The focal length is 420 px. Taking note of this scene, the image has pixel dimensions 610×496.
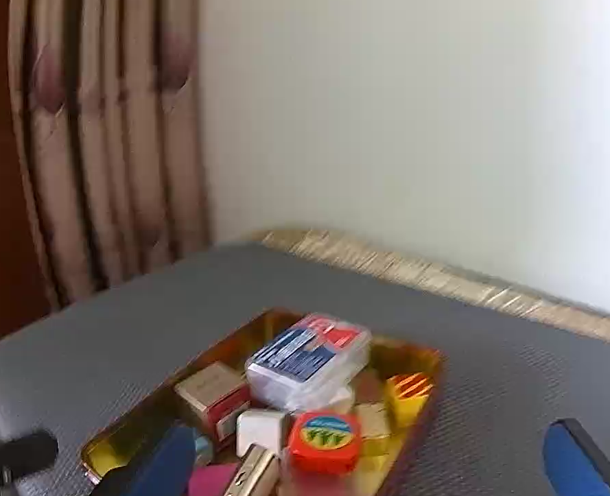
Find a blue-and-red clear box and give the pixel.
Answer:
[308,360]

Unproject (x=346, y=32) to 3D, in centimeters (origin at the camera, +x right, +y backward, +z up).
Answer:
(5.5, -61.2, 34.6)

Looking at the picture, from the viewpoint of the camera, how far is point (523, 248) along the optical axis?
0.526 metres

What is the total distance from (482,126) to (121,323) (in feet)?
1.728

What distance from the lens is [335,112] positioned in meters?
0.671

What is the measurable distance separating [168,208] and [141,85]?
0.281 m

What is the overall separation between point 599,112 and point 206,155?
2.525 ft

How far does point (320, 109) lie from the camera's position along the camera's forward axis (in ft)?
2.260

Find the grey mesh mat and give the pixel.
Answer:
(499,475)

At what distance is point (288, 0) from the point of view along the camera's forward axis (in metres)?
0.664

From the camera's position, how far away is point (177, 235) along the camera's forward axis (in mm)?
932

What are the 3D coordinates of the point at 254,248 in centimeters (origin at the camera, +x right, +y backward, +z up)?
(-8.3, -69.8, 0.1)

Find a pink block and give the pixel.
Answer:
(210, 483)

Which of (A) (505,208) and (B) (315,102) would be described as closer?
(A) (505,208)

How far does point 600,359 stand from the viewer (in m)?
0.360

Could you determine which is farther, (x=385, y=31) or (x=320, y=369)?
(x=385, y=31)

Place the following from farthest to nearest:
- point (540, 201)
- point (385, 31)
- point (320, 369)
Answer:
point (385, 31), point (540, 201), point (320, 369)

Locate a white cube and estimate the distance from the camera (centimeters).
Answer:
[261,429], 26.4 centimeters

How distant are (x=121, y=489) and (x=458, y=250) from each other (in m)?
0.588

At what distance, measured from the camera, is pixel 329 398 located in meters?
0.292

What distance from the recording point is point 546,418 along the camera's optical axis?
0.965 ft

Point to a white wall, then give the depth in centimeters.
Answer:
[510, 75], 47.2 centimeters

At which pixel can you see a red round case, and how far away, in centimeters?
[323, 440], 24.5 centimeters
